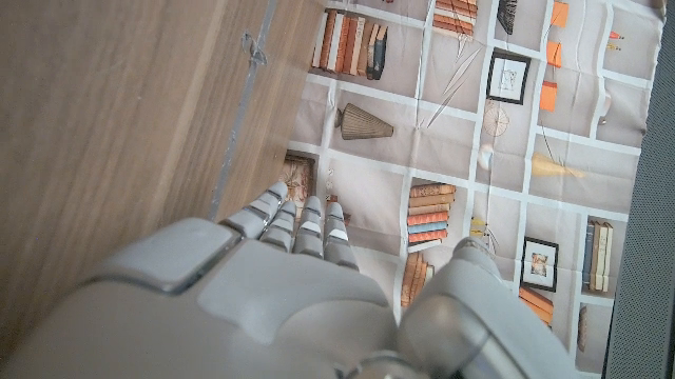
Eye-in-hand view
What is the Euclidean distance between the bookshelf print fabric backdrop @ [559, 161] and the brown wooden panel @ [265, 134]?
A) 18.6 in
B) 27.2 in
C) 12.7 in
B

